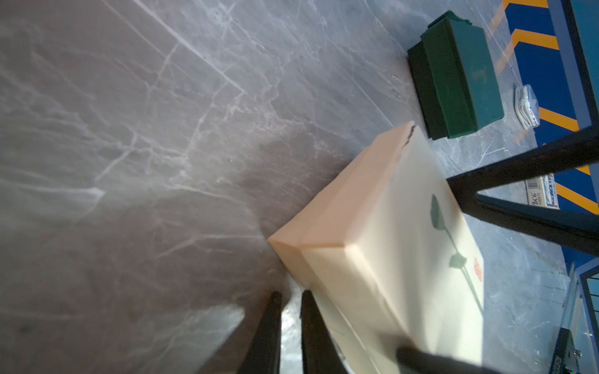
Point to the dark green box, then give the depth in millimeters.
x=454, y=74, 166 mm
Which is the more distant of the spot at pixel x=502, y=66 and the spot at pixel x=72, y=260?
The spot at pixel x=502, y=66
